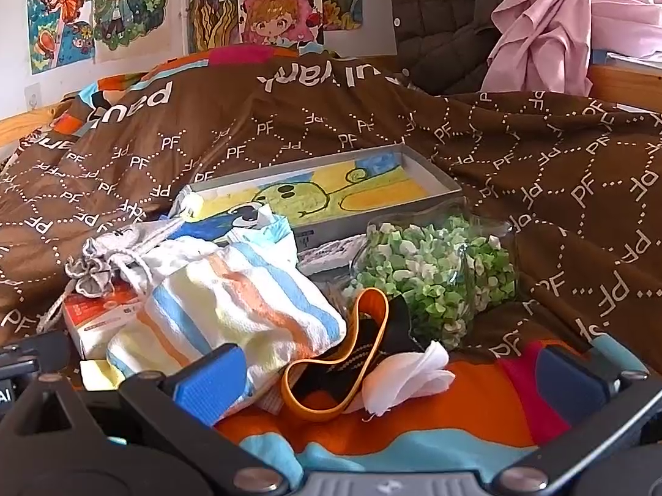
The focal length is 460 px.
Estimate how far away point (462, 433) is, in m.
0.25
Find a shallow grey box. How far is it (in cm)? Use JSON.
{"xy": [434, 175], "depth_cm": 59.8}
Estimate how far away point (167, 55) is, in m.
1.16
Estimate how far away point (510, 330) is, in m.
0.34
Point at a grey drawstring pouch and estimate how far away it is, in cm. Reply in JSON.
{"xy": [98, 263], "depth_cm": 30.7}
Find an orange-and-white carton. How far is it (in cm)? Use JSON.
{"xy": [98, 309], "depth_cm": 31.2}
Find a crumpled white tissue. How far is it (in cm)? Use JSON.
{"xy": [410, 380], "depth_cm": 26.2}
